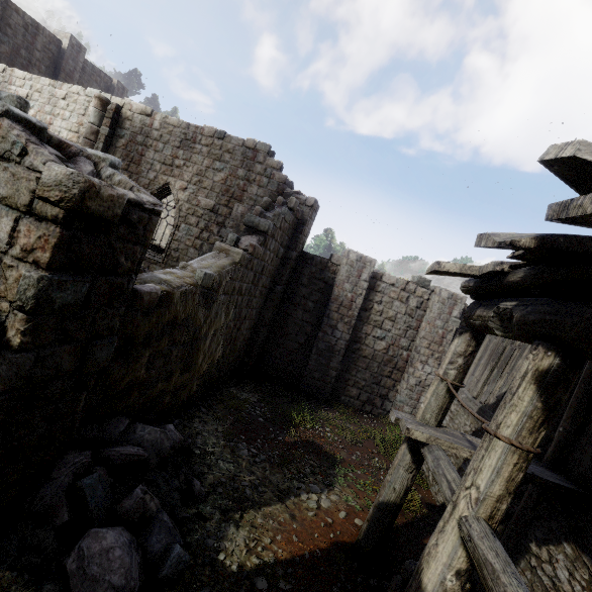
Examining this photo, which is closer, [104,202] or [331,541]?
[104,202]

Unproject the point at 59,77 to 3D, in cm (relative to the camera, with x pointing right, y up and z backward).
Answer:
(-1529, 1413, -2103)

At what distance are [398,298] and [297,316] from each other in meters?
4.47

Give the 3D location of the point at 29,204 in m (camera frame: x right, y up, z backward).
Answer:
(-2.59, 0.89, -3.19)

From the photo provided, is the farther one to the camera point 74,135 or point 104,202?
point 74,135

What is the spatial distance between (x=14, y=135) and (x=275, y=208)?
8360mm

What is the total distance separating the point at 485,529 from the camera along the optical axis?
2949 mm

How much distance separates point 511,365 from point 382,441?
526 cm

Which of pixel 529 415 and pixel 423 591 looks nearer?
pixel 529 415

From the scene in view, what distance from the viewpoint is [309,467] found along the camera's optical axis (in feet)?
26.6

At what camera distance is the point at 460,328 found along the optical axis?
5394 mm

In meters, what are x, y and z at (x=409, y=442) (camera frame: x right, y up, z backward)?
(1.96, -2.53, -5.55)

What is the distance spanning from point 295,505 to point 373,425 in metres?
7.09

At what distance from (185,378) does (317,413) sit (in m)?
5.91

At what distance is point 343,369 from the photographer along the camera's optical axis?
46.6 feet

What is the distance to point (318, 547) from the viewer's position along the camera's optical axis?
5612 millimetres

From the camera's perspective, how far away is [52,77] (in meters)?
21.0

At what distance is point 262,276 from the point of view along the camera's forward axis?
36.5 feet

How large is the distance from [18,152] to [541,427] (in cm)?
574

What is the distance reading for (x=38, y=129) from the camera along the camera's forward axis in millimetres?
3632

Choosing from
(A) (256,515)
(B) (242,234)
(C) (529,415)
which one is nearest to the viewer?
(C) (529,415)

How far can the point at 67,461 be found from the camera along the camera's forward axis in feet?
14.7

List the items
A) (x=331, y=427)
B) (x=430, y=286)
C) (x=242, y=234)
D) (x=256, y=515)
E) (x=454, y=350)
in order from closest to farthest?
1. (x=454, y=350)
2. (x=256, y=515)
3. (x=242, y=234)
4. (x=331, y=427)
5. (x=430, y=286)
